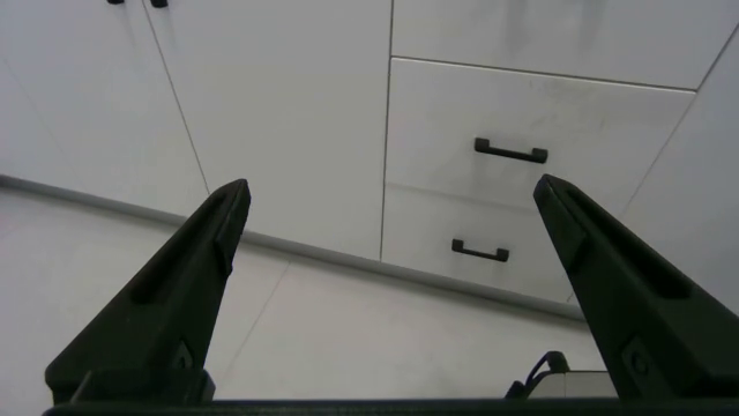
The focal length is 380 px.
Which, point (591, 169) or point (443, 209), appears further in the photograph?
point (443, 209)

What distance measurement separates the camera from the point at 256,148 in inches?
27.43

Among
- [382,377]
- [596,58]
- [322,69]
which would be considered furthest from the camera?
[382,377]

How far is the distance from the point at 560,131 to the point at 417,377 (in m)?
0.50

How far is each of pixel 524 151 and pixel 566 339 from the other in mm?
451

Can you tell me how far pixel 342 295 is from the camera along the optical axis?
2.767 ft

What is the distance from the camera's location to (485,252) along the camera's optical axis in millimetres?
695

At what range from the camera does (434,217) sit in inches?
26.60

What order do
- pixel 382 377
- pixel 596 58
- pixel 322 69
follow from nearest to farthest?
pixel 596 58
pixel 322 69
pixel 382 377

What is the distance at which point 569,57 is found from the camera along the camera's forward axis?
18.12 inches

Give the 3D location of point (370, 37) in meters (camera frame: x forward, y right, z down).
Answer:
(0.515, 0.000, -0.239)

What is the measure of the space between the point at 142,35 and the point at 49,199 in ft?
2.35

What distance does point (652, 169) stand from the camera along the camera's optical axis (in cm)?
51.9

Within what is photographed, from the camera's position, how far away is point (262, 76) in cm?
60.0

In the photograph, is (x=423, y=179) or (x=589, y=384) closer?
(x=589, y=384)

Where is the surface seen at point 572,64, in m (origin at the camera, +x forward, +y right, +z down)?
(0.464, 0.248, -0.183)

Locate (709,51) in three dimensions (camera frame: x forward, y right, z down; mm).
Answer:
(421, 375, -179)

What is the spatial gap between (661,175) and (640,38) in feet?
0.64

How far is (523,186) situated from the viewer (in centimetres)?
58.6

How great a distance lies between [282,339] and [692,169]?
0.73 m

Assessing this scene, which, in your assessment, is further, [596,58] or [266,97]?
[266,97]

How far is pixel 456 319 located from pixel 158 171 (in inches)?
28.29

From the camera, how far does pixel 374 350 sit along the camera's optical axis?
757mm
